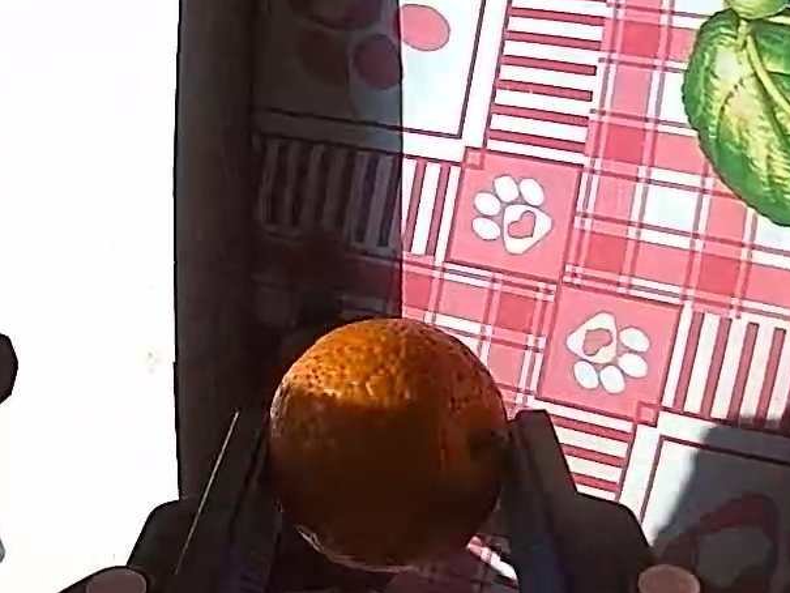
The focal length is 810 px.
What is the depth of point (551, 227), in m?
0.19
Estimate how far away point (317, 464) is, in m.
0.10
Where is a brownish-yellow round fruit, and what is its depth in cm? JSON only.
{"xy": [389, 423], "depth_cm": 10.5}
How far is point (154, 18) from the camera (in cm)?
23.5
